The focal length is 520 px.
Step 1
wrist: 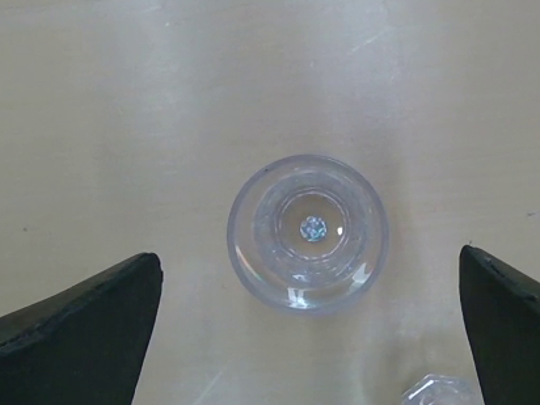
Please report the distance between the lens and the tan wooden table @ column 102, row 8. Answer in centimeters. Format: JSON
{"result_cm": 28.5}

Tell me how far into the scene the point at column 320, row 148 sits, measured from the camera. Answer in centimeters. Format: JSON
{"result_cm": 27.3}

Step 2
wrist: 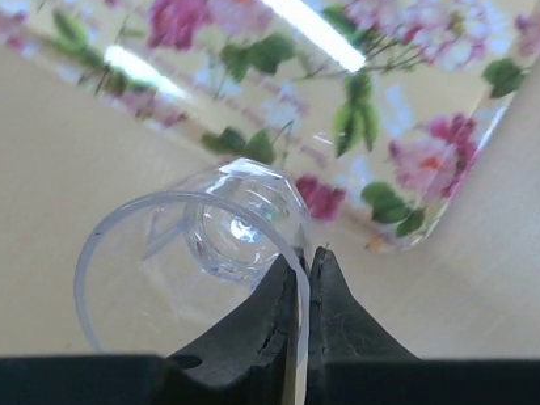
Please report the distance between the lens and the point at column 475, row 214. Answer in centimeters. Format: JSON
{"result_cm": 23.7}

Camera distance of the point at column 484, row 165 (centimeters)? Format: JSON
{"result_cm": 23.2}

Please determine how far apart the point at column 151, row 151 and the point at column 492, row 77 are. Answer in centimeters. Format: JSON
{"result_cm": 17.2}

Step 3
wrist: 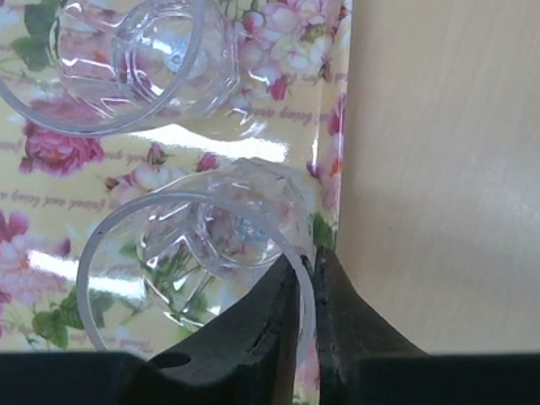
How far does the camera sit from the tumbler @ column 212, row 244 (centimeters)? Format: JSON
{"result_cm": 21.3}

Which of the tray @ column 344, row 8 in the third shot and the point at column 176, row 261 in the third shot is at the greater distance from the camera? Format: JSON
{"result": "point at column 176, row 261 in the third shot"}

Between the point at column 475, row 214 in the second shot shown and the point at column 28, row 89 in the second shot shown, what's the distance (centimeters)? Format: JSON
{"result_cm": 24.2}

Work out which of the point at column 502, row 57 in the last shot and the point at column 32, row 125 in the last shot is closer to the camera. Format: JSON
{"result": "point at column 502, row 57 in the last shot"}

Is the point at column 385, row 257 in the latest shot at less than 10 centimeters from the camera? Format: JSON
{"result": false}

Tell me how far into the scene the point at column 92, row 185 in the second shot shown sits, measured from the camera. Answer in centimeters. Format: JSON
{"result_cm": 29.0}

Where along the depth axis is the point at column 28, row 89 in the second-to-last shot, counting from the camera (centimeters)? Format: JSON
{"result_cm": 29.2}

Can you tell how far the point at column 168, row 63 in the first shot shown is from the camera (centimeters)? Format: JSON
{"result_cm": 28.1}

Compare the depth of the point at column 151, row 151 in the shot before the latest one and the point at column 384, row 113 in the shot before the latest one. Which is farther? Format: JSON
{"result": "point at column 151, row 151 in the shot before the latest one"}

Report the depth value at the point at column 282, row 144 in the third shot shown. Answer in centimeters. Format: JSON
{"result_cm": 20.4}

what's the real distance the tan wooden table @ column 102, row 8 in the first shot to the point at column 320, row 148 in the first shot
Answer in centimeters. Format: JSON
{"result_cm": 13.8}

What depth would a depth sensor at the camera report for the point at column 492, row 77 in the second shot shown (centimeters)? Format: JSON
{"result_cm": 22.3}

